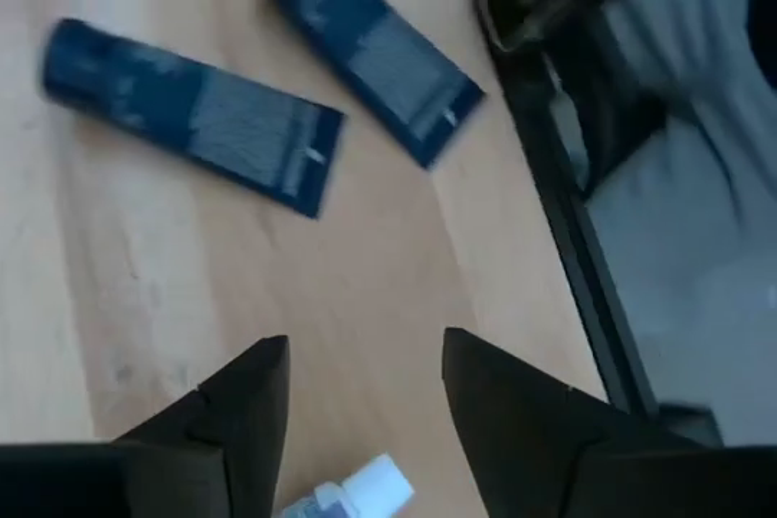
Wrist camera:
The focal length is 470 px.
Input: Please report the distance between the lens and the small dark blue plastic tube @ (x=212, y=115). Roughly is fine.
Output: roughly 16 cm
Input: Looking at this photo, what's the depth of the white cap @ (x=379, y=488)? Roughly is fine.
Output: roughly 14 cm
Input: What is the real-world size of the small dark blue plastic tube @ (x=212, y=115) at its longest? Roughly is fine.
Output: roughly 10 cm
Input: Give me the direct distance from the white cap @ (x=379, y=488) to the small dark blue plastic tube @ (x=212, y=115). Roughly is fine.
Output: roughly 13 cm
